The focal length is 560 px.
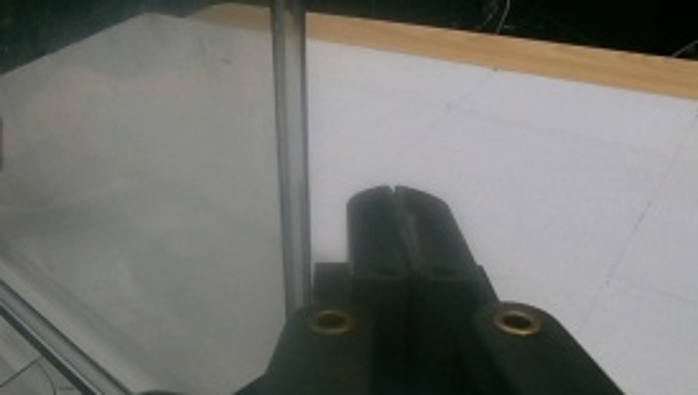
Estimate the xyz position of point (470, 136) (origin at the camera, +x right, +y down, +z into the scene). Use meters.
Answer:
(0.066, -0.033, 0.303)

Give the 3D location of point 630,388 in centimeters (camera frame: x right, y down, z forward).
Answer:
(8.8, 6.0, 16.9)

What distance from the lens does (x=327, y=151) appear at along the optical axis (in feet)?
1.014

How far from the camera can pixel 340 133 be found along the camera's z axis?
1.061 feet

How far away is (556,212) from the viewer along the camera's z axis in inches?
9.53

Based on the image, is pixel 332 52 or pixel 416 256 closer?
pixel 416 256

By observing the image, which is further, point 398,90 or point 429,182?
point 398,90

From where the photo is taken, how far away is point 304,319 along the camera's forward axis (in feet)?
0.236

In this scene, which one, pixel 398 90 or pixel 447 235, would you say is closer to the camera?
pixel 447 235

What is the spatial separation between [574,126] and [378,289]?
0.252 m

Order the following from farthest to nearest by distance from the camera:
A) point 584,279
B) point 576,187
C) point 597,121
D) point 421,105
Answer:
point 421,105 → point 597,121 → point 576,187 → point 584,279

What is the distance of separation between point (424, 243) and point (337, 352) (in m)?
0.029

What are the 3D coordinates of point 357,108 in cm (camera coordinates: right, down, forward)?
(0.5, -5.5, 34.6)

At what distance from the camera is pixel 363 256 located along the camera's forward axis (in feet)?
0.279

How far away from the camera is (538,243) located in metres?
0.228

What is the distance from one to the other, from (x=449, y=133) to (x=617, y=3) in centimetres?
136.7

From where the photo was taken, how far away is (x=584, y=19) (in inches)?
60.41

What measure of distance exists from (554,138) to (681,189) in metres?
0.067

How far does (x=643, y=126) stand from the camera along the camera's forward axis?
28.9 cm

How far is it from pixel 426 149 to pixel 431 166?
18mm

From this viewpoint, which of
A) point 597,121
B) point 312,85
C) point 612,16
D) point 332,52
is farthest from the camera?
point 612,16

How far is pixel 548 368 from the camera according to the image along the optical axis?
0.062 meters
